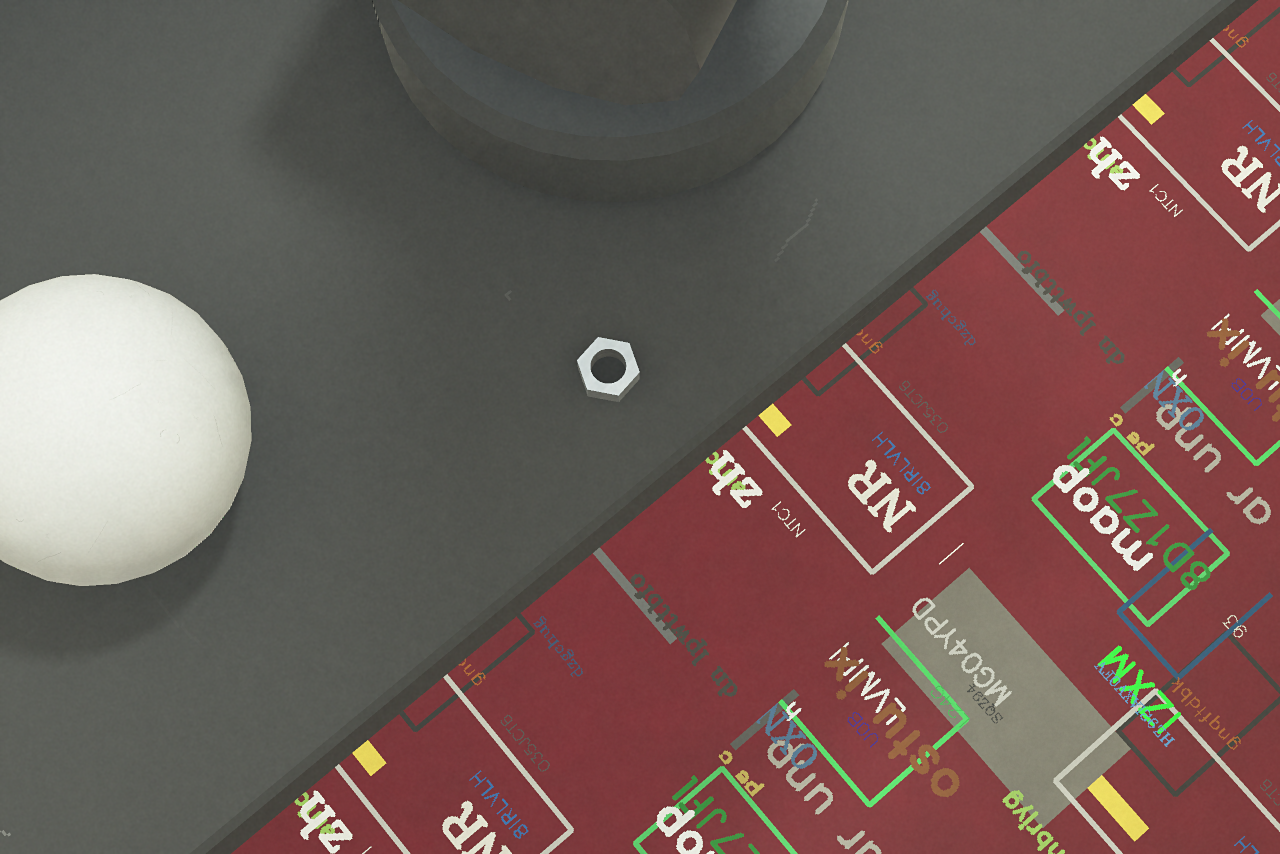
checking depth order, the nut located at (600, 352) or point (941, 645) nearer the camera? Answer: nut located at (600, 352)
Estimate how far the ball located at (113, 430) lies from point (190, 338) in the physical scene. Give it in m. Answer: 0.028
How far is it from point (123, 551) over to the nut located at (600, 352) (m)? Answer: 0.118
What is the distance between the camera and the ball located at (113, 430) (m)? Answer: 0.377
What's the as-the-crow-flies distance from point (941, 645) to point (636, 275) (m)? Answer: 0.937
Say whether point (190, 338) sits closer to the lens than point (497, 736) does. Write 1 for yes and 0 for no. Answer: 1
What's the range from the camera to point (479, 763) (m)? Answer: 1.322
Hey, which is nearer the camera, point (350, 248) or point (123, 551)? Answer: point (123, 551)
